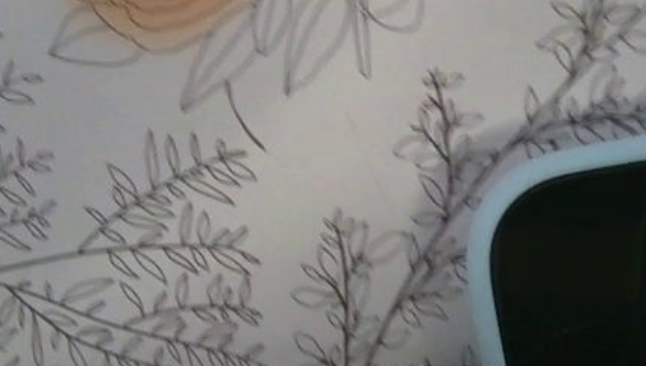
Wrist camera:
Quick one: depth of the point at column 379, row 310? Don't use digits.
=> Four inches
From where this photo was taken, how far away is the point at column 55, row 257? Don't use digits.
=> Five inches
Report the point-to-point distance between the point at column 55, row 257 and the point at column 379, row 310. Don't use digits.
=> Two inches
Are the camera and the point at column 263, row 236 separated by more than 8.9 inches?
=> No
